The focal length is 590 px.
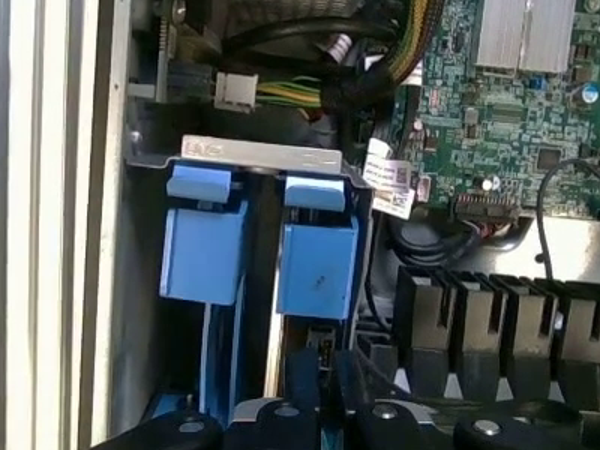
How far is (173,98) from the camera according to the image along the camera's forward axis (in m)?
0.17

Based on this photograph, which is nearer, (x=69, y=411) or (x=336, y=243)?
(x=336, y=243)

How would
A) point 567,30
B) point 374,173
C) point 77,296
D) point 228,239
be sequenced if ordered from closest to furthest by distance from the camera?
point 228,239
point 374,173
point 567,30
point 77,296

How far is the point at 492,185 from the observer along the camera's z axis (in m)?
0.30

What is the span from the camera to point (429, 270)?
0.869 ft

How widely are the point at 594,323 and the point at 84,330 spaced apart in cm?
19.6

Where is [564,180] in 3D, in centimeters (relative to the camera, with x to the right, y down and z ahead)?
(13.6, -2.3, 30.6)

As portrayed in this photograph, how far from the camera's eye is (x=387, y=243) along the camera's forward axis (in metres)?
0.31

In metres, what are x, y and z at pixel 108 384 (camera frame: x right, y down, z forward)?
(-0.052, 0.044, 0.162)

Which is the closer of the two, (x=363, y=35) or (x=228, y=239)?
(x=228, y=239)

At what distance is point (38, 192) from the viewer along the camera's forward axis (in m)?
0.33

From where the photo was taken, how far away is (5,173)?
1.058ft

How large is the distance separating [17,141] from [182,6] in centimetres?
19.1

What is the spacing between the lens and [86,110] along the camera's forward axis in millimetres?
318

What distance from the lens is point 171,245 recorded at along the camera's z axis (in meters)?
0.17

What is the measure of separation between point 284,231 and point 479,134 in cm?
17.0

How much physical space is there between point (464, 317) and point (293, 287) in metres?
0.10

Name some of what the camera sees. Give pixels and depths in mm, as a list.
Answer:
- motherboard (579,0): 288 mm
- disk (317,269): 169 mm
